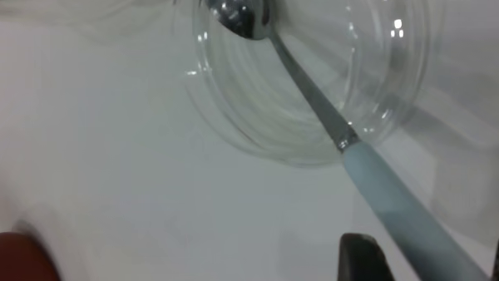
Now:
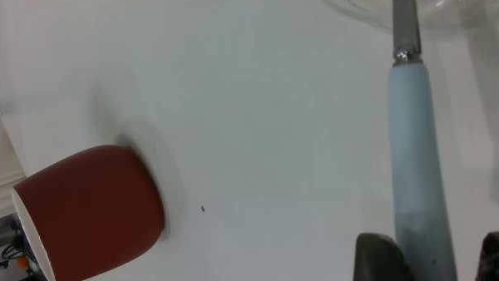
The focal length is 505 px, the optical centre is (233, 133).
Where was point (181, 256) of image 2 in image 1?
out of view
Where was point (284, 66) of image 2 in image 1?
[193, 168]
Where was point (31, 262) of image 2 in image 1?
out of view
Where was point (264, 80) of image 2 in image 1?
[174, 178]
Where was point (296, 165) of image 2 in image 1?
[205, 257]
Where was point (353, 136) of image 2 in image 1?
[256, 233]
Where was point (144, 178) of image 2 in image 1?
[46, 267]
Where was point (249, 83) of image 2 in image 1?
[160, 180]
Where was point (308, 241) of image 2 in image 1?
out of view
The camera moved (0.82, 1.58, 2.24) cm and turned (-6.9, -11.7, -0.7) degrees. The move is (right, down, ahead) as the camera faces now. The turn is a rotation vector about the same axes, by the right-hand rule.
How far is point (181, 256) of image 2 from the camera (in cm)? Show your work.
Match in image 1: out of view, so can't triangulate
Estimated depth ≈ 38.3 cm
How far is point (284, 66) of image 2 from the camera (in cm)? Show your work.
Match in image 1: (193, 168)
Lens distortion: small
With the camera's turn undone = (193, 168) rotated by (6.9, 11.7, 0.7) degrees = (297, 107)
Parallax in y = 107 - 66 = 41 px
Pixels from centre = 107 - 133 = -26 px
Depth = (focal length × move down - pixels from centre × move ahead) / parallax = (505 × 1.58 - (-26) × 2.24) / 41 = (797.9 - (-58.24)) / 41 = 856.14 / 41 = 20.9 cm
